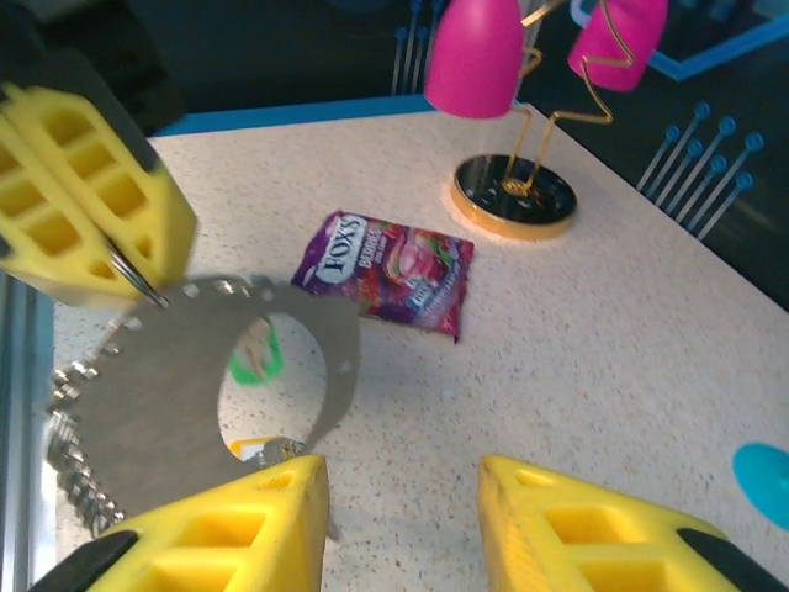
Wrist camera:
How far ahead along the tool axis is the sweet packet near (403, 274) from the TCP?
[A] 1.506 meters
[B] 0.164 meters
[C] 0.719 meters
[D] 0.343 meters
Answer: [D] 0.343 meters
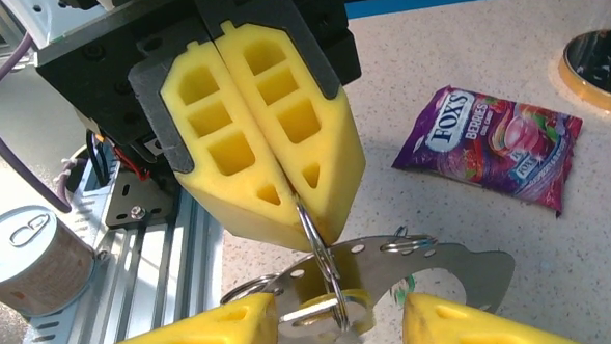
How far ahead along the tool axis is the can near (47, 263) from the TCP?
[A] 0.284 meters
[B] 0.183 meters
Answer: [B] 0.183 meters
